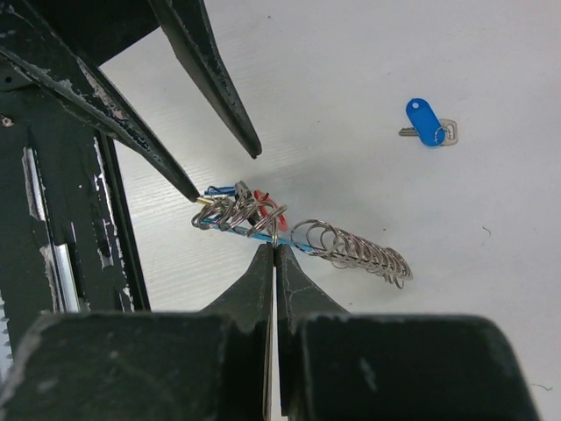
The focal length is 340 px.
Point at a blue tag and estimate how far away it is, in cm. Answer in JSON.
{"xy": [423, 118], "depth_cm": 30.9}
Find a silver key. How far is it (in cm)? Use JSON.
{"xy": [449, 124], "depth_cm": 31.1}
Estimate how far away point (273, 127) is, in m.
0.317
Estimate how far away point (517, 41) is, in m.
0.319
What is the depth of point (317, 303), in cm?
8.4
